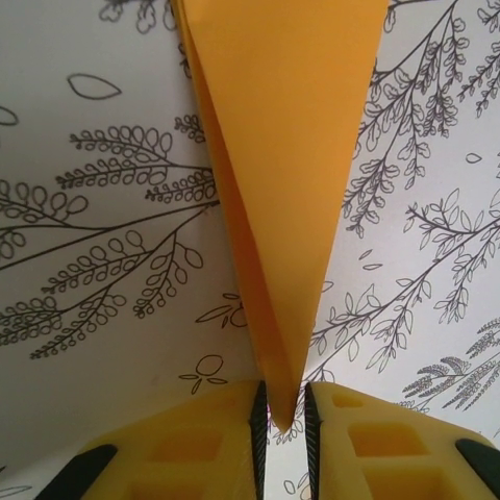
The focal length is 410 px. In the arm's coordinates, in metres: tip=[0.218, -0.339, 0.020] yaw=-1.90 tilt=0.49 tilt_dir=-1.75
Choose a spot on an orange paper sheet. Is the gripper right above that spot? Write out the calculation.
Orange paper sheet: pixel (277, 135)
Going straight down, the gripper lands at: (286, 399)
Error right in the image ~ 0.000 m
Error up in the image ~ 0.059 m
Image right, in the arm's axes = (cos(yaw), sin(yaw)) = (cos(-1.90), sin(-1.90)) = (-0.323, -0.946)
Image up, in the arm's axes = (-sin(yaw), cos(yaw)) = (0.946, -0.323)
Move = error right * image right + error up * image up = 0.000 * (-0.323, -0.946) + 0.059 * (0.946, -0.323) = (0.056, -0.019) m
Goal = tip + move = (0.218, -0.339) + (0.056, -0.019) = (0.274, -0.358) m
Length of the move = sqrt(0.056**2 + (-0.019)**2) = 0.059 m
Lined up (within 0.02 m)? 0.059 >= 0.02, so no
